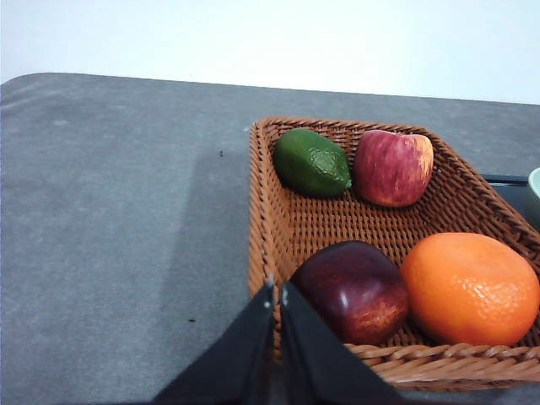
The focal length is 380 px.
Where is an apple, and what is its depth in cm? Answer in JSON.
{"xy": [392, 168], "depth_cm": 33.3}
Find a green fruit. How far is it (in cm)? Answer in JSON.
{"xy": [310, 164], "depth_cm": 35.0}
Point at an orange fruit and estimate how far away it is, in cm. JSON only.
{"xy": [473, 288], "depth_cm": 20.9}
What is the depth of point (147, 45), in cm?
65.4
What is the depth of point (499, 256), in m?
0.226
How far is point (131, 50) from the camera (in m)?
0.656
